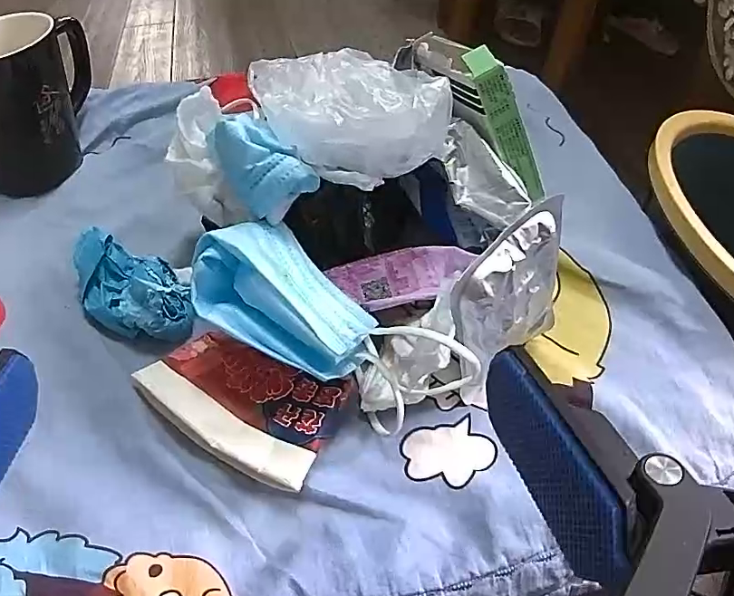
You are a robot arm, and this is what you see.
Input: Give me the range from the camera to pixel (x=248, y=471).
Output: Somewhere near 22.7 cm.
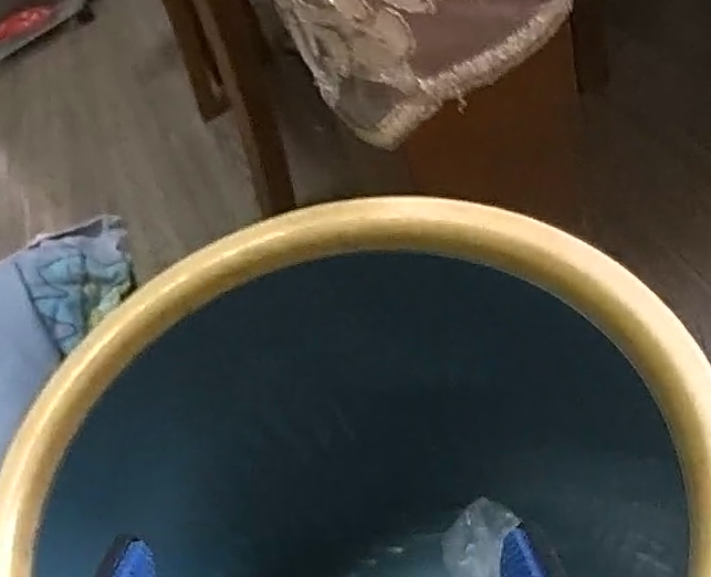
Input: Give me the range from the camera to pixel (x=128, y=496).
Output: Somewhere near 27.3 cm.
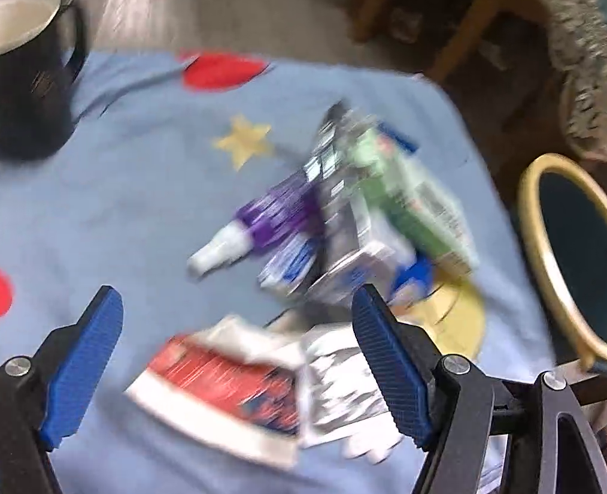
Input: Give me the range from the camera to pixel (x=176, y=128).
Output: Somewhere near 27.5 cm.
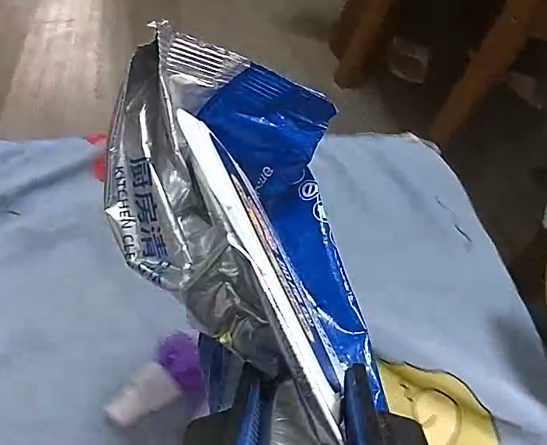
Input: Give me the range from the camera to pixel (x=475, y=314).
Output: Somewhere near 31.8 cm.
